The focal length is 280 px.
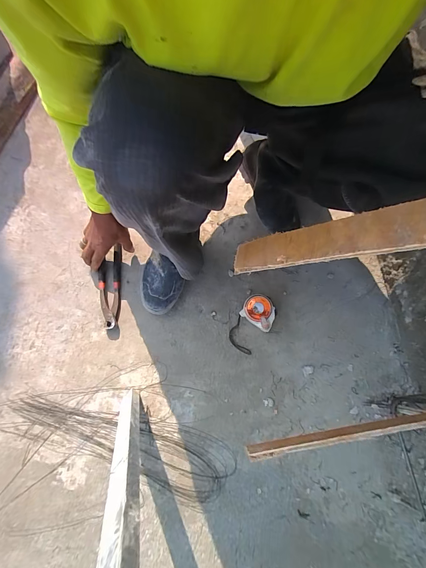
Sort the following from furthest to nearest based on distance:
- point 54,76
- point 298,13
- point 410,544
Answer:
point 410,544 → point 54,76 → point 298,13

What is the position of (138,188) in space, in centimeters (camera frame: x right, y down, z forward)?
(-6.0, -7.7, 22.7)

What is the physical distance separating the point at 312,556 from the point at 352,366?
0.353 meters

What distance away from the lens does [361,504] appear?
53.4 cm

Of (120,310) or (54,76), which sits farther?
(120,310)

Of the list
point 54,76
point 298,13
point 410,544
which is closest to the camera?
point 298,13

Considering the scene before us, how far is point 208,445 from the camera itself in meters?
0.565

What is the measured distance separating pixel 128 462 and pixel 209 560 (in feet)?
1.128

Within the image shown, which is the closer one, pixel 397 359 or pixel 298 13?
pixel 298 13

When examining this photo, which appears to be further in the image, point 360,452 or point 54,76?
point 360,452

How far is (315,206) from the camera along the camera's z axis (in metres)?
0.687

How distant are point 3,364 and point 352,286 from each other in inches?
31.58

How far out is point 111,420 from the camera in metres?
0.576

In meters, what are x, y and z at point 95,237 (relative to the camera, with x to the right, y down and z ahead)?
(-0.244, -0.096, 0.586)

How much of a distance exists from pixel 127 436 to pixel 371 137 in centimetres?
53.6

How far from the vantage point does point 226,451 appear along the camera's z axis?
561 mm

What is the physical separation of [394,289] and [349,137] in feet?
1.254

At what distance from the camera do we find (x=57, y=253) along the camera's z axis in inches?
26.66

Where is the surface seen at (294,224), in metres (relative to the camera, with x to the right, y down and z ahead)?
(0.195, -0.141, 0.672)

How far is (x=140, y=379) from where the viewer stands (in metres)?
0.605

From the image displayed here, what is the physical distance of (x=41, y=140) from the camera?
0.777m

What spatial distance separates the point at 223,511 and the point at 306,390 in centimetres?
28.0

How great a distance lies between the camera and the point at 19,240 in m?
0.685
